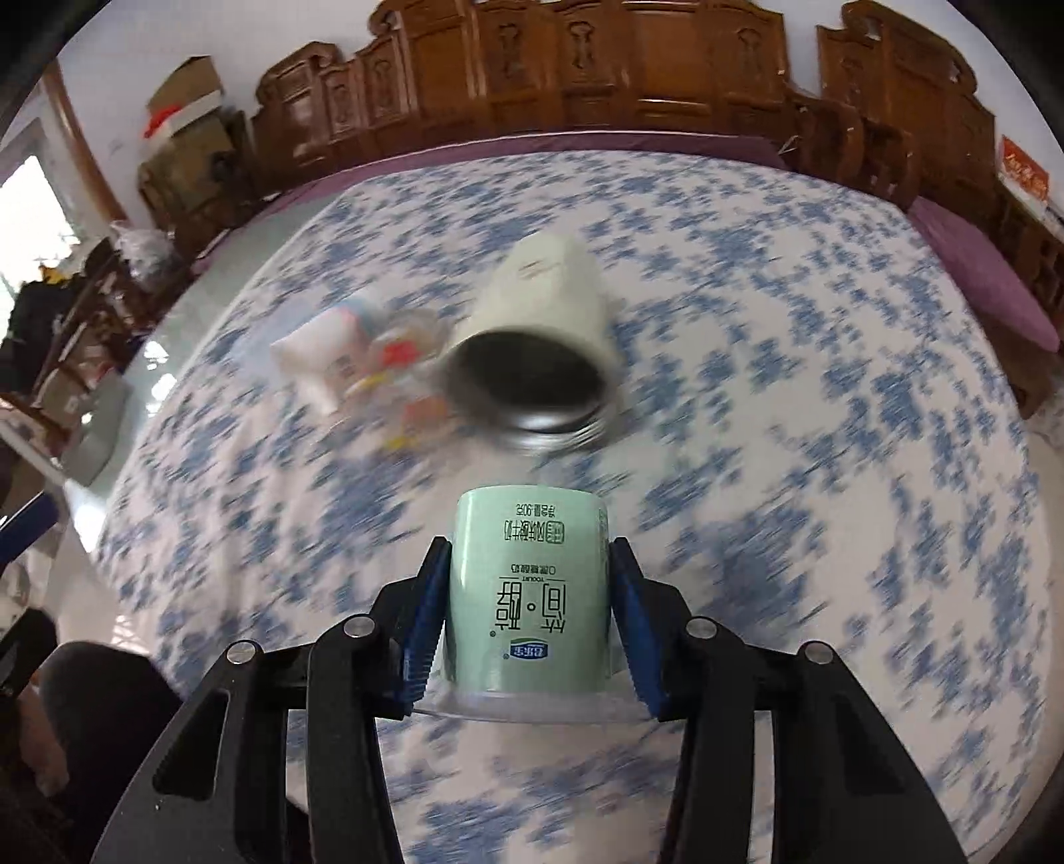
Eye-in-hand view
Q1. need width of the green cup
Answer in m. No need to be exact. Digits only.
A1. 0.04

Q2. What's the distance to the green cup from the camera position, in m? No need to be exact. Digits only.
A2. 0.09

